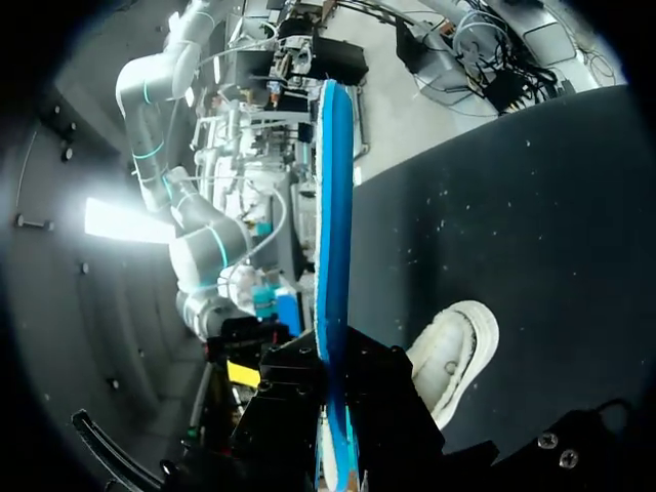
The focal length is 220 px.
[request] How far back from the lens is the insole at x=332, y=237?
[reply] The insole at x=332, y=237 sits 69 mm from the camera.
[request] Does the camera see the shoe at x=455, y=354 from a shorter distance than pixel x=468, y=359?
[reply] no
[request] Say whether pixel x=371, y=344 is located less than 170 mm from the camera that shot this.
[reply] yes
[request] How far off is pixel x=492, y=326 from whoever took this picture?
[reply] Pixel x=492, y=326 sits 171 mm from the camera.
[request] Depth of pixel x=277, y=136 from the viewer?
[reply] The distance from the camera to pixel x=277, y=136 is 3527 mm.
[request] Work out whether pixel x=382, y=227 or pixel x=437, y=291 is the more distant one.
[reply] Of pixel x=382, y=227 and pixel x=437, y=291, the one sitting further away is pixel x=382, y=227.
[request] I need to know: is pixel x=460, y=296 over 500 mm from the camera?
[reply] no
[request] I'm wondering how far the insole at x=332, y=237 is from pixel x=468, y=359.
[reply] Taking depth into account, pixel x=468, y=359 and the insole at x=332, y=237 are 195 mm apart.
